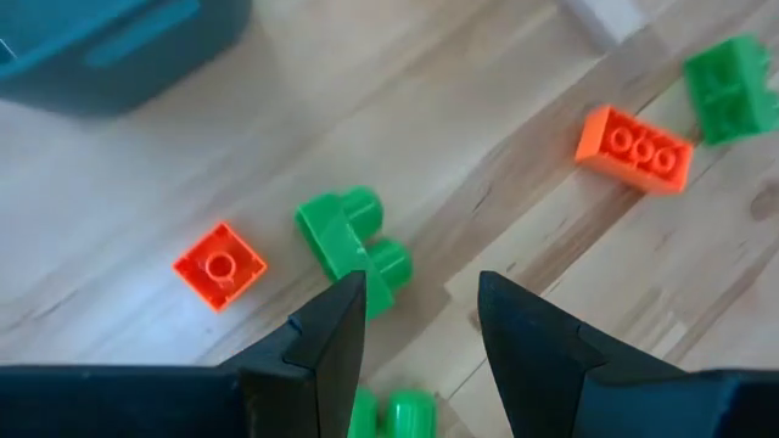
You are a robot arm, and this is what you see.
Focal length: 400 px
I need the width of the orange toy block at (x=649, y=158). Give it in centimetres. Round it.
4cm
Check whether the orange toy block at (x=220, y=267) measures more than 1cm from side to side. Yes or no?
yes
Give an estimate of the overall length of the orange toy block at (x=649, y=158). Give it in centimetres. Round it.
7cm
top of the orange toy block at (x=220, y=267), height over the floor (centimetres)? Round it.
2cm
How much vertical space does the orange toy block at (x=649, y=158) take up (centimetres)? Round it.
2cm
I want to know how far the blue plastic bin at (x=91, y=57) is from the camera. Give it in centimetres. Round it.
14cm
